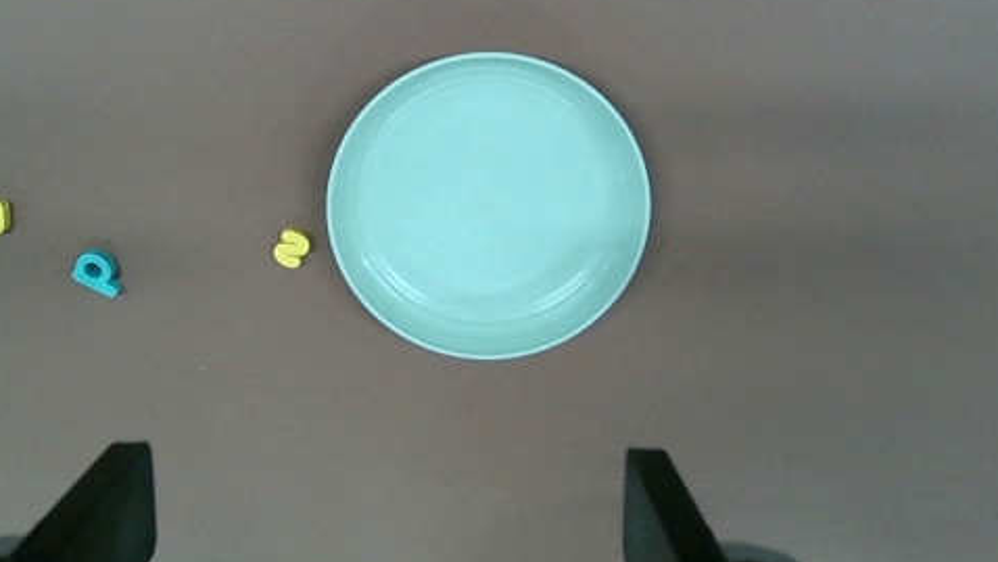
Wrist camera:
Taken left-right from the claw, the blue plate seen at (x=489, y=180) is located 3.9 cm to the right.
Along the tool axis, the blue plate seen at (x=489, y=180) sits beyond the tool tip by 35.1 cm.
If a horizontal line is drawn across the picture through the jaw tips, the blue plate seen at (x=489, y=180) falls above it.
